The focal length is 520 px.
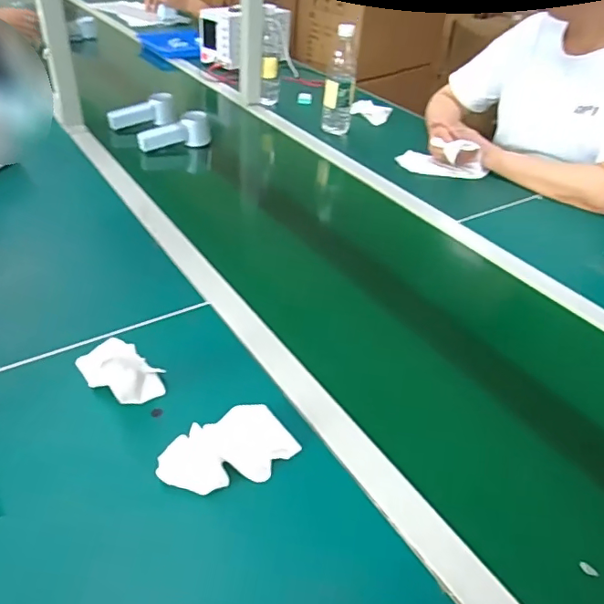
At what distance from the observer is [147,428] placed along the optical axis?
521mm

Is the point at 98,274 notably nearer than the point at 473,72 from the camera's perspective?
Yes

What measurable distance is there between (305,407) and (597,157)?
0.837 meters

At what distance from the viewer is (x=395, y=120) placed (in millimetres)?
1316

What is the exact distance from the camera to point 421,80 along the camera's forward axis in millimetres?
2586

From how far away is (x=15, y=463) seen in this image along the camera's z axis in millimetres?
481

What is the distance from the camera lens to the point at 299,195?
141.3 centimetres

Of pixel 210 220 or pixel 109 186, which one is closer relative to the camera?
pixel 109 186

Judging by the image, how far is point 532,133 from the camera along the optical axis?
1.154 m

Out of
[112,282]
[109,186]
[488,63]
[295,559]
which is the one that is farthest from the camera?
[488,63]

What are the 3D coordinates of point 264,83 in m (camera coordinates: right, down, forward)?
(-0.097, -0.560, 1.340)

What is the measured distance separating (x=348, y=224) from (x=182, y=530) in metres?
1.018

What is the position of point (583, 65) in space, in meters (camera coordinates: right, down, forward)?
(0.570, -0.479, 1.058)

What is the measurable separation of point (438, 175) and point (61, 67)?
0.810 m

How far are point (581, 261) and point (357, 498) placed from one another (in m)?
0.629

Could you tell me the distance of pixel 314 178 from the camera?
4.421 feet

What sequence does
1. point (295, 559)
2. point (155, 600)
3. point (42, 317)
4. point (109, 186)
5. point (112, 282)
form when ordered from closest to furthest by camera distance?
point (155, 600) < point (295, 559) < point (42, 317) < point (112, 282) < point (109, 186)

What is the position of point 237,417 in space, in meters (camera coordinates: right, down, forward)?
(-0.063, 0.114, 0.515)

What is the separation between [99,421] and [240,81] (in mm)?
1061

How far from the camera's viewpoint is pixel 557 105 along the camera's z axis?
109.6 cm

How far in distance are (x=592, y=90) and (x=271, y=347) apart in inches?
34.67

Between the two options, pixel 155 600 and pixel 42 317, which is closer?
pixel 155 600

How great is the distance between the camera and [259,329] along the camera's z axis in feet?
2.117
